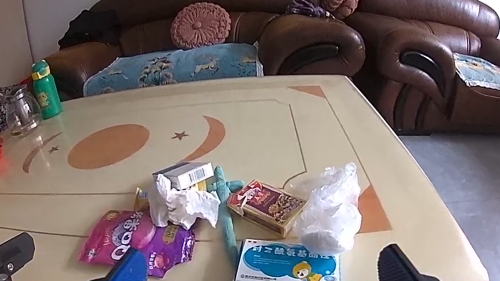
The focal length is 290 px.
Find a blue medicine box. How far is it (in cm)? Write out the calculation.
Pixel: (288, 267)
Edge pixels: (236, 264), (341, 274)
Size in the image = sqrt((341 - 236)^2 + (274 - 264)^2) = 105 px
Actual size: about 11.3 cm
Distance from the camera = focal length * actual size / size in the image = 290 * 11.3 / 105 = 31.2 cm
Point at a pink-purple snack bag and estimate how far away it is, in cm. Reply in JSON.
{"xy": [135, 237], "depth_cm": 33.1}
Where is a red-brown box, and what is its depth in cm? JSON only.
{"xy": [267, 206], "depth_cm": 37.6}
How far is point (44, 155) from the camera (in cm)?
56.7
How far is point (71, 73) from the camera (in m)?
1.225
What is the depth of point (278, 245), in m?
0.322
